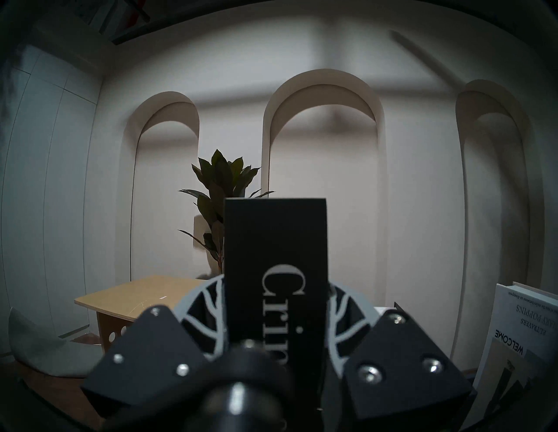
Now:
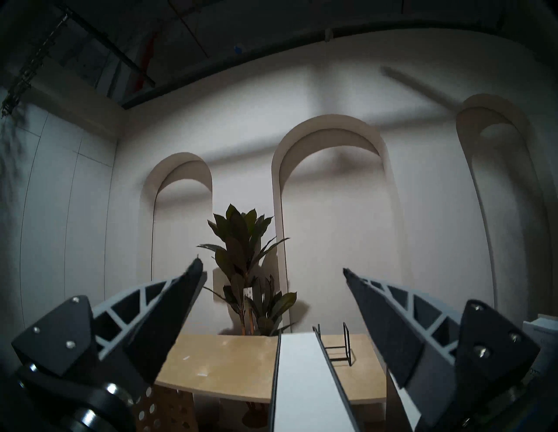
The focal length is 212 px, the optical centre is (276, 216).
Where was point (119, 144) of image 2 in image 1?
[105, 81]
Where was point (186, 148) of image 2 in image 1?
[175, 87]
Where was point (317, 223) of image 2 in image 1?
[303, 181]
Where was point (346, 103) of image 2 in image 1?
[350, 61]
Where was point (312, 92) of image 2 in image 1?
[316, 44]
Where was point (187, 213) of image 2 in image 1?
[170, 157]
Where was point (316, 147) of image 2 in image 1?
[312, 103]
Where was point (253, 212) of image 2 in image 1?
[239, 160]
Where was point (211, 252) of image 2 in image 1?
[194, 198]
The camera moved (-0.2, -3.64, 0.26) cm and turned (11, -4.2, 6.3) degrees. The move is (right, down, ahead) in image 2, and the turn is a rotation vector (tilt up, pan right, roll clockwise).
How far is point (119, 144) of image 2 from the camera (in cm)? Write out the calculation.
Same point in image 1: (105, 81)
Lens distortion: too large to triangulate
Estimated depth ≈ 209.2 cm
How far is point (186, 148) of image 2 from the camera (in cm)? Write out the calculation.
Same point in image 1: (175, 87)
Lens distortion: too large to triangulate
Estimated depth ≈ 179.5 cm
